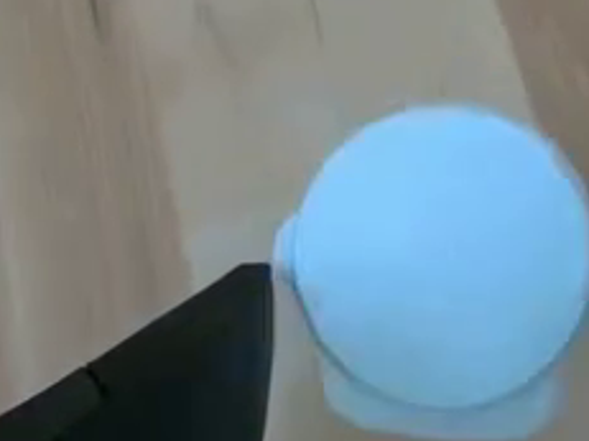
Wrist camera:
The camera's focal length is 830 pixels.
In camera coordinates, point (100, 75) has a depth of 0.212 metres.
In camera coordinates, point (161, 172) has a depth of 0.204 metres.
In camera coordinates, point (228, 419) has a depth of 0.087 metres.
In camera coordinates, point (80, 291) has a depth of 0.204 metres.
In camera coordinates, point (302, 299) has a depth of 0.105 metres.
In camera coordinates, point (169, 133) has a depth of 0.205 metres.
